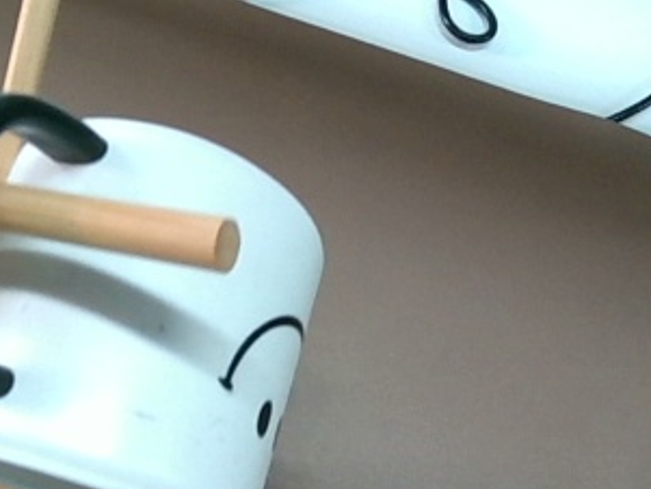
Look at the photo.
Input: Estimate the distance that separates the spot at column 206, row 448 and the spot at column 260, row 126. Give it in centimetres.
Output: They're about 37cm apart.
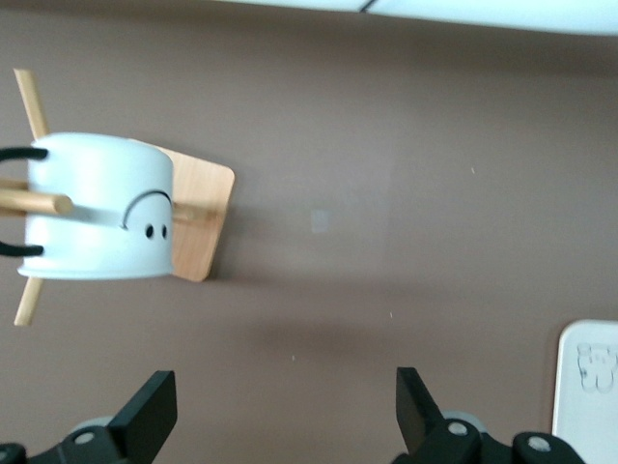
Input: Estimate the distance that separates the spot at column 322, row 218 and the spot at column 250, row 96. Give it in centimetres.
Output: They're about 19cm apart.
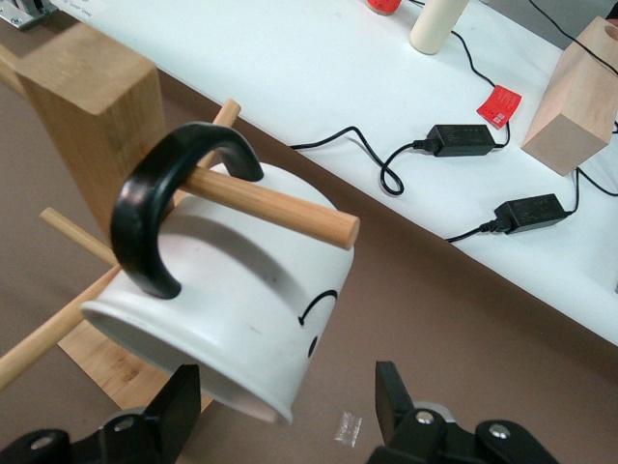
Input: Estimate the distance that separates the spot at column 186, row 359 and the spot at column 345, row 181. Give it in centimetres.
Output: They're about 40cm apart.
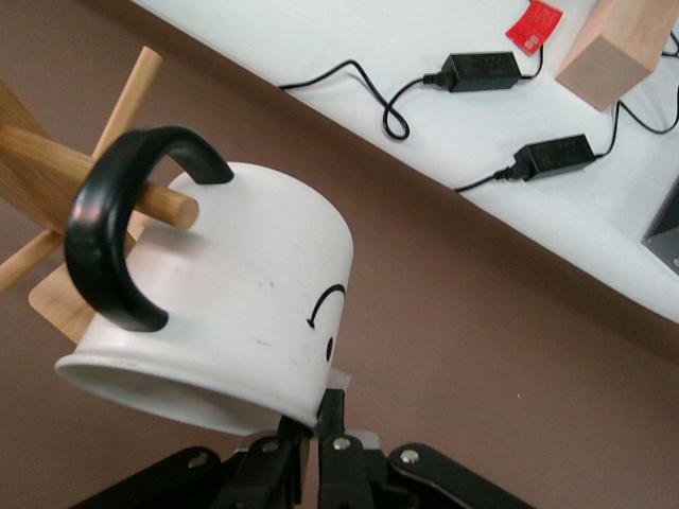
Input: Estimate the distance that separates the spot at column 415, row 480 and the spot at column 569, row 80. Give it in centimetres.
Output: They're about 70cm apart.
